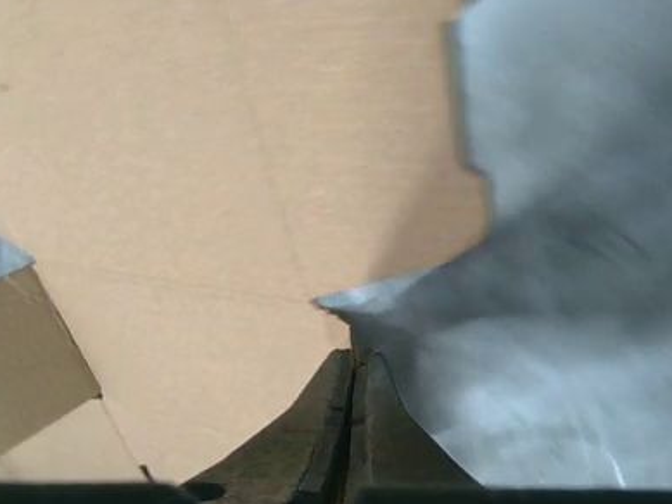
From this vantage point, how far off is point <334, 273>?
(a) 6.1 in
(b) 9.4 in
(a) 6.1 in
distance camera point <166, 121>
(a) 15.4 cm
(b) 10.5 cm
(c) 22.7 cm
(a) 15.4 cm
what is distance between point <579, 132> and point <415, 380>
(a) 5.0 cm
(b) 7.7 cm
(b) 7.7 cm
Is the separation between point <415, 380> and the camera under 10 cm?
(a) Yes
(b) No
(b) No
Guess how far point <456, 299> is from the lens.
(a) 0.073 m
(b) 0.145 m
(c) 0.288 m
(b) 0.145 m
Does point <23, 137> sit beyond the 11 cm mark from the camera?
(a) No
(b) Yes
(b) Yes
